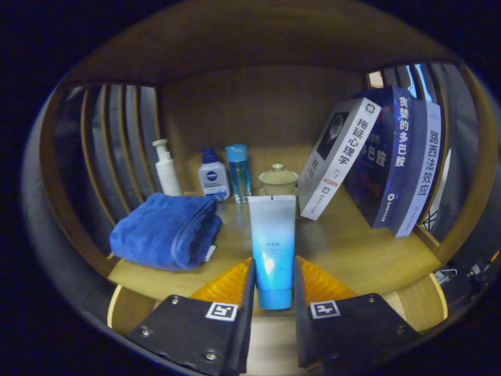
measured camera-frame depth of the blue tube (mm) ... 135
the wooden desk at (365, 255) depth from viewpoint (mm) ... 210
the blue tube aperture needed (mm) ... 34
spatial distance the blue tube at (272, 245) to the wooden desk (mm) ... 162
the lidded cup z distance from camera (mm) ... 330
